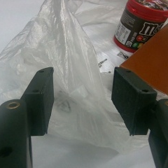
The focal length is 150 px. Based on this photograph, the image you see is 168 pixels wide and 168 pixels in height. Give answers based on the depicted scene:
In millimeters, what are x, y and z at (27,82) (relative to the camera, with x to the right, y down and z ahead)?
(-61, -2, 160)

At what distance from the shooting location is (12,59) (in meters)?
0.156

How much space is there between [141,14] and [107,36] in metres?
0.077

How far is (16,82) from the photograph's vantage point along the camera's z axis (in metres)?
0.163

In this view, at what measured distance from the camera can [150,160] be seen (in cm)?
15.2

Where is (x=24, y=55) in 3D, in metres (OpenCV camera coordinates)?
(-0.052, -0.025, 0.129)

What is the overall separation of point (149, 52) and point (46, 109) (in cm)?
13.8

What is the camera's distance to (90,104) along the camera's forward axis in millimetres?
115

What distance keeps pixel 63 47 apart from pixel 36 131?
0.068m

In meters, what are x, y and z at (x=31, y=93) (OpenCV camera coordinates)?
(-0.027, 0.005, 0.075)

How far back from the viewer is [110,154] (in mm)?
147

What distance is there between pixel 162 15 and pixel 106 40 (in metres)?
0.092

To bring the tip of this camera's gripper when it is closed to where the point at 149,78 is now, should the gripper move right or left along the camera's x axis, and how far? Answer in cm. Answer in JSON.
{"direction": "right", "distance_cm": 6.3}

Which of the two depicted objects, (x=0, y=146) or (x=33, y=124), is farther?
(x=33, y=124)

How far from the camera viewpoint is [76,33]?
0.420 ft

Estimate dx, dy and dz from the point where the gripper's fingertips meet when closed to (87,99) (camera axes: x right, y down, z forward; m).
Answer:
(0.006, 0.016, 0.009)

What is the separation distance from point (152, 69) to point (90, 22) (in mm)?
188

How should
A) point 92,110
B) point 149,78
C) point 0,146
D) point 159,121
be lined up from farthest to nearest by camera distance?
point 149,78, point 92,110, point 159,121, point 0,146

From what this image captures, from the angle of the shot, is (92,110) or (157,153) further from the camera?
(92,110)

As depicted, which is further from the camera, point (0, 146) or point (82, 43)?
point (82, 43)

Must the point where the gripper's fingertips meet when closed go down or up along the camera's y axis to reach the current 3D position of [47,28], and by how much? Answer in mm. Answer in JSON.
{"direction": "up", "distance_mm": 43}

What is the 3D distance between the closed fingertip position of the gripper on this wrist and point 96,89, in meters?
0.025

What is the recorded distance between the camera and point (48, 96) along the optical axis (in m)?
0.089

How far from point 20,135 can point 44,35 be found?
0.095 metres

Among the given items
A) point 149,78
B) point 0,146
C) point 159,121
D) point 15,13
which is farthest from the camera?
point 15,13

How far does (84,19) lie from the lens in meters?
0.291

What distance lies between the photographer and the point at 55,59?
0.117m
